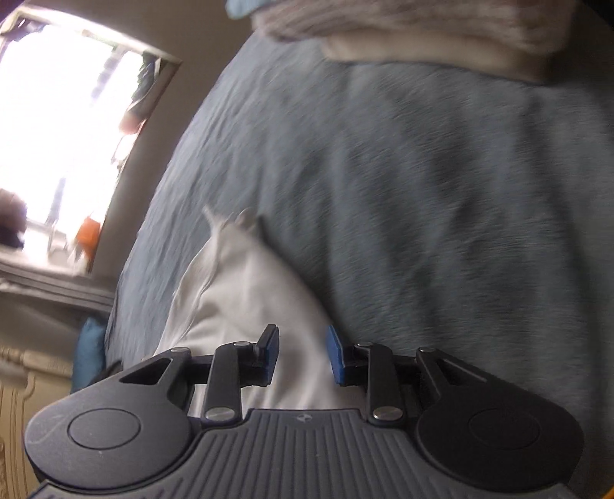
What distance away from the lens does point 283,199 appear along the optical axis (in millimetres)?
248

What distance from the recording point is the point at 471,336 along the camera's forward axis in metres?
0.110

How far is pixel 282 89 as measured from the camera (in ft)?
1.076

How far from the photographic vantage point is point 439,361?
0.261ft

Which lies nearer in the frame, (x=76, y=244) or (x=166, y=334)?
(x=166, y=334)

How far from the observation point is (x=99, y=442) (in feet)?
0.126

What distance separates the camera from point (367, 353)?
0.093 metres

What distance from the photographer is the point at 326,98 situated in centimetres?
24.6

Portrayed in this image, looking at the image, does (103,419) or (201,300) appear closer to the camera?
(103,419)

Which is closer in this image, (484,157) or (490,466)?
(490,466)

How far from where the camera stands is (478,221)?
0.120 m

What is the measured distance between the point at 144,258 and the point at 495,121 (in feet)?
2.376

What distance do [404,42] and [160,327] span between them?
0.484 m

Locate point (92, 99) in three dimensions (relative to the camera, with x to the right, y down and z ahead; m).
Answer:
(-1.529, -1.159, 1.376)

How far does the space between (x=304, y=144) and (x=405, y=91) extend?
4.15 inches

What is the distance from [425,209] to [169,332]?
0.334 m

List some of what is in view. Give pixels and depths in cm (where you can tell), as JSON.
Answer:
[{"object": "bed cover", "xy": [422, 191], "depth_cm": 14.8}, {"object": "bright window", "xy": [57, 134]}]

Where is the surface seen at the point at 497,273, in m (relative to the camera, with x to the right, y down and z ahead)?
(0.087, 0.006, 0.108)
